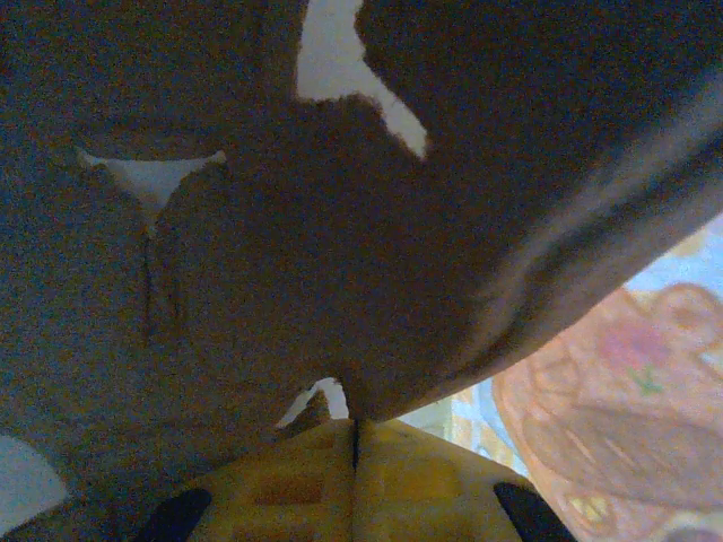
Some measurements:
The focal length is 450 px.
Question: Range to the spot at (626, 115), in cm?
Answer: Maybe 9.5 cm.

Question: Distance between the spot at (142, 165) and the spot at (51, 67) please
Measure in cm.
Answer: Looks like 1.9 cm.

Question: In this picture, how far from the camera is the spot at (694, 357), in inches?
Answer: 6.2 in or so.

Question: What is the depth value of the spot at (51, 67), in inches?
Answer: Roughly 2.7 in.

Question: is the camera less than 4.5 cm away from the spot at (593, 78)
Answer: no

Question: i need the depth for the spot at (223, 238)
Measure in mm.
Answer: 80 mm, roughly.

